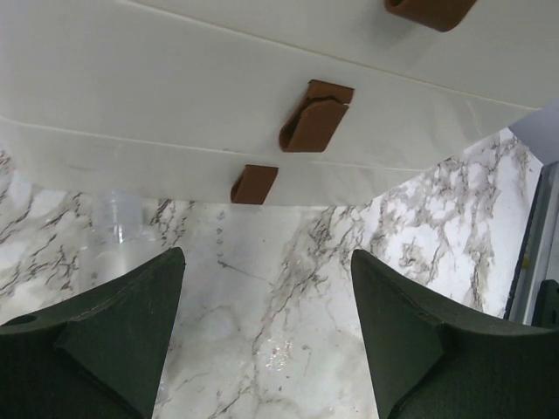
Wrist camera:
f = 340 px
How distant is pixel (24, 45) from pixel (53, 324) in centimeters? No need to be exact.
8
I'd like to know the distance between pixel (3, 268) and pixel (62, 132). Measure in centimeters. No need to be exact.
10
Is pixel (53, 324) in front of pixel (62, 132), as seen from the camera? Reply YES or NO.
YES
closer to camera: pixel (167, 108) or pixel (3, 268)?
pixel (167, 108)
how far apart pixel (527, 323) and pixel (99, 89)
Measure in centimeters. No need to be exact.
42
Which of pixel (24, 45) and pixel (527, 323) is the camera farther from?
pixel (527, 323)
